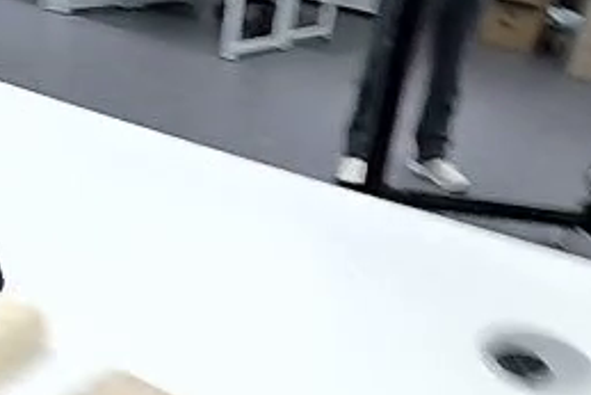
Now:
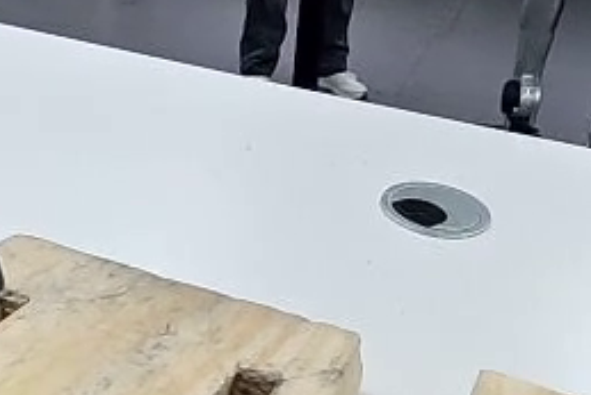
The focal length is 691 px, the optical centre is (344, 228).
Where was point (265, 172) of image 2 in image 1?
[362, 303]
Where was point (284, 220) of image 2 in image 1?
[376, 362]
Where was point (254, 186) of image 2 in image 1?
[349, 318]
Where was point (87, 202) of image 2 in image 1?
[186, 322]
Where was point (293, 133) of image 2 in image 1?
[393, 260]
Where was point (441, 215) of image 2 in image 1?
[542, 374]
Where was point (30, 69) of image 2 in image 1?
[152, 172]
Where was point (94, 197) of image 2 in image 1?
[193, 318]
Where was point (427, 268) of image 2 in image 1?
out of view
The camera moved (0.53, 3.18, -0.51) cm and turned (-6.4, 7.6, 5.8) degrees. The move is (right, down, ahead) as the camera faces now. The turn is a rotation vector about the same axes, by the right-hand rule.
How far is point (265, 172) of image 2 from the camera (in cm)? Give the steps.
In image 1: (362, 303)
Lens distortion: small
With the camera's turn undone = (362, 303) rotated by (6.4, -7.6, -5.8) degrees = (274, 228)
Disparity in y = 228 - 172 = 56 px
Pixels from centre = 228 - 228 = 0 px
Depth = (focal length * move down - pixels from centre * move ahead) / disparity = (691 * 3.18 - 0 * (-0.51)) / 56 = (2197.38 - 0) / 56 = 2197.38 / 56 = 39.2 cm
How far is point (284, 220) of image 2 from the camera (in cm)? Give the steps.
In image 1: (376, 362)
Lens distortion: small
With the camera's turn undone = (376, 362) rotated by (6.4, -7.6, -5.8) degrees = (294, 284)
Disparity in y = 284 - 220 = 64 px
Pixels from centre = 284 - 228 = 56 px
Depth = (focal length * move down - pixels from centre * move ahead) / disparity = (691 * 3.18 - 56 * (-0.51)) / 64 = (2197.38 - (-28.56)) / 64 = 2225.94 / 64 = 34.8 cm
